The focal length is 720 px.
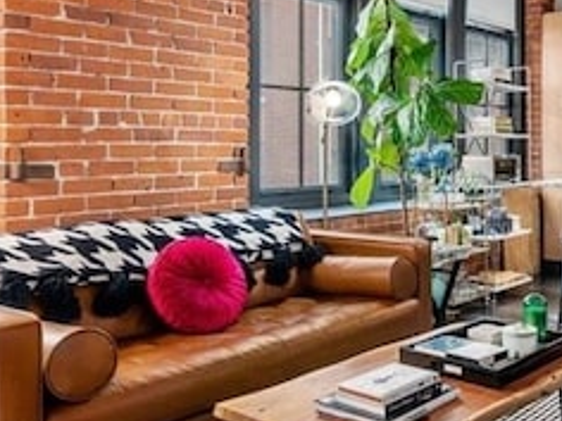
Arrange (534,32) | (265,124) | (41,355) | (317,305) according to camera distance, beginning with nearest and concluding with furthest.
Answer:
(41,355) → (317,305) → (265,124) → (534,32)

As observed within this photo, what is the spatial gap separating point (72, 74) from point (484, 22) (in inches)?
150

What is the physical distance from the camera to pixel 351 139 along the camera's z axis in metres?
4.88

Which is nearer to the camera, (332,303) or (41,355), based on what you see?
(41,355)

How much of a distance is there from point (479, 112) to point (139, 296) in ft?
12.4

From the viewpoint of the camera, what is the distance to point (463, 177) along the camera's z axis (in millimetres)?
4624

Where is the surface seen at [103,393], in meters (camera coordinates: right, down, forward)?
(-0.51, 0.56, 2.46)

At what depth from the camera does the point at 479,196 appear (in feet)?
15.2

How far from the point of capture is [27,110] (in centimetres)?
326

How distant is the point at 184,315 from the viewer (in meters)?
3.04

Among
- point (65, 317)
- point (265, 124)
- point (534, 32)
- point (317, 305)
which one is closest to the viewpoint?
point (65, 317)

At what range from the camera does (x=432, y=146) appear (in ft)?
14.4

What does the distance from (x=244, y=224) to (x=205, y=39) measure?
986 millimetres

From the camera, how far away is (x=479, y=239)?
449 centimetres

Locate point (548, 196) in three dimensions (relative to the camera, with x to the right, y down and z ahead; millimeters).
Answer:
(2345, -118, 6011)

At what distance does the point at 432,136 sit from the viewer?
14.0 ft

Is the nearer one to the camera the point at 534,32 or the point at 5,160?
the point at 5,160

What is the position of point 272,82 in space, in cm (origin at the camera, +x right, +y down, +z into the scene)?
(-3, -78, 445)

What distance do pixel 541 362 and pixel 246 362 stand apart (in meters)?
1.10

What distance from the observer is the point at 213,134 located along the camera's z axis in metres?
3.88

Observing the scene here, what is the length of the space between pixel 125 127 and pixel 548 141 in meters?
4.12

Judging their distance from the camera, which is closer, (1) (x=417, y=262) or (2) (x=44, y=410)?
(2) (x=44, y=410)

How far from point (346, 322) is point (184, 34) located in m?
1.65
